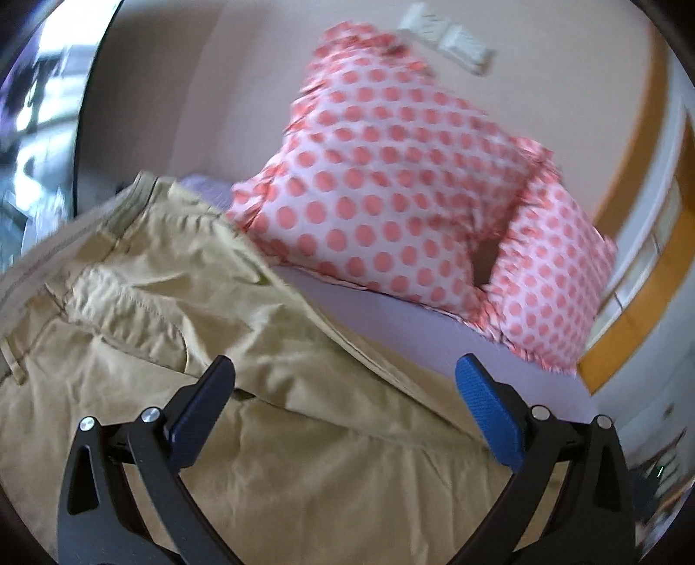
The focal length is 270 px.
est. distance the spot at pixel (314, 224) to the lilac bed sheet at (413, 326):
20 centimetres.
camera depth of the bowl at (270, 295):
Can't see any bowl.
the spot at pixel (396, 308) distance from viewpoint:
39 centimetres.
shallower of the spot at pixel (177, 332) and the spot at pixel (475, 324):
The spot at pixel (177, 332).
